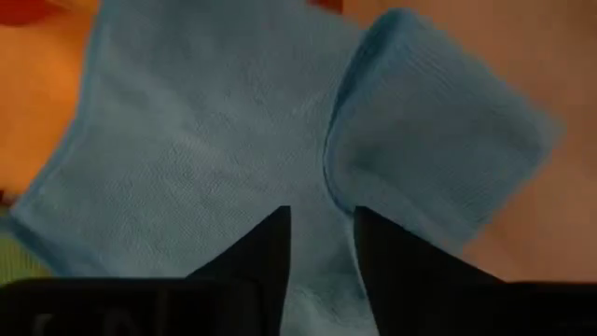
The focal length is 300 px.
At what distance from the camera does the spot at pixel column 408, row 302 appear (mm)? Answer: 69 mm.
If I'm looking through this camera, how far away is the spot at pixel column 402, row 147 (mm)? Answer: About 131 mm.
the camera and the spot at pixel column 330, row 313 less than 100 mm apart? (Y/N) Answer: N
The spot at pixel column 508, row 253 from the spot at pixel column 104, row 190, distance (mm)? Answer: ~206 mm
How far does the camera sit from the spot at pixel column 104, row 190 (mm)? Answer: About 157 mm from the camera.
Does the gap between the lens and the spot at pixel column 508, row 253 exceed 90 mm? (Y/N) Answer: Y
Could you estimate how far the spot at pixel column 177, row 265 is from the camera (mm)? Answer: The camera is 159 mm from the spot at pixel column 177, row 265.
